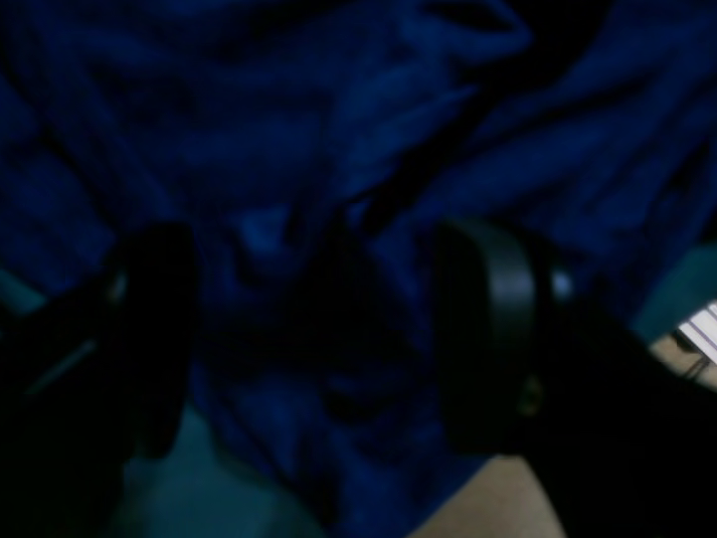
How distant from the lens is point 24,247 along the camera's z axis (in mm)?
179

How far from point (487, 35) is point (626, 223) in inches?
2.57

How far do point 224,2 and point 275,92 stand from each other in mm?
26

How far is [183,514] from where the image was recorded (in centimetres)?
19.7

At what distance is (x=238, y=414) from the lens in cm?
17.8

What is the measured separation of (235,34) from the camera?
15.6cm

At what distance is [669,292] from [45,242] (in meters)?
0.196

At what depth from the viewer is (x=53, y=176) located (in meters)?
0.174

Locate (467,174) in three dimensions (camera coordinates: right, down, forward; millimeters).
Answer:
(32, -28, 168)

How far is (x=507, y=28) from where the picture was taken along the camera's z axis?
0.490 feet

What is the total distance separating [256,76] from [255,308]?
0.221 feet

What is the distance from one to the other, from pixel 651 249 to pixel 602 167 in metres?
0.027

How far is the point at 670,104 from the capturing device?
0.499ft

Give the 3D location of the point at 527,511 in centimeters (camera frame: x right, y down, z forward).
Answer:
(32.8, 47.2, 104.4)

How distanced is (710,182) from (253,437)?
0.155m

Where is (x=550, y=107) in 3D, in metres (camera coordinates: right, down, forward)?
(0.053, -0.045, 0.159)

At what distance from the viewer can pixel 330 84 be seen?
0.528ft

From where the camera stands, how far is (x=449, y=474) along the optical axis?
0.170 meters
